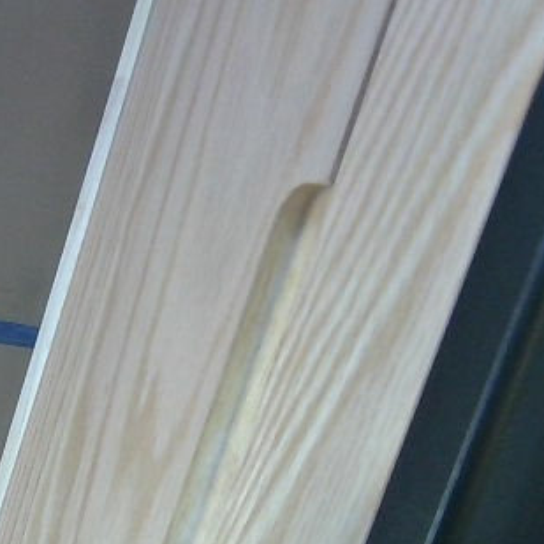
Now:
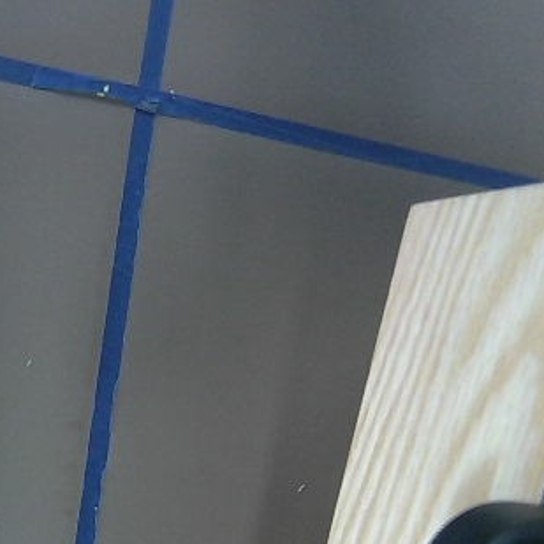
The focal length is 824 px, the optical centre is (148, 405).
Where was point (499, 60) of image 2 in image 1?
out of view
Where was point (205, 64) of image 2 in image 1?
out of view
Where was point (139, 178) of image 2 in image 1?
out of view
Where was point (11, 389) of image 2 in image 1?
out of view
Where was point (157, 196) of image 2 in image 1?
out of view
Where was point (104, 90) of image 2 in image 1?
out of view
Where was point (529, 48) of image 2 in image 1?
out of view
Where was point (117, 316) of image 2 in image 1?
out of view
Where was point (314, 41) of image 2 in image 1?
out of view
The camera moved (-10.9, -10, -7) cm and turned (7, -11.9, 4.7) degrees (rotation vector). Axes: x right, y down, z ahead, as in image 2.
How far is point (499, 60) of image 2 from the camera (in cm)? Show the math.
Same point in image 1: out of view, so can't triangulate
Depth ≈ 40.2 cm
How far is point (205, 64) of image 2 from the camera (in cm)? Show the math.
Same point in image 1: out of view, so can't triangulate
Depth ≈ 36.2 cm
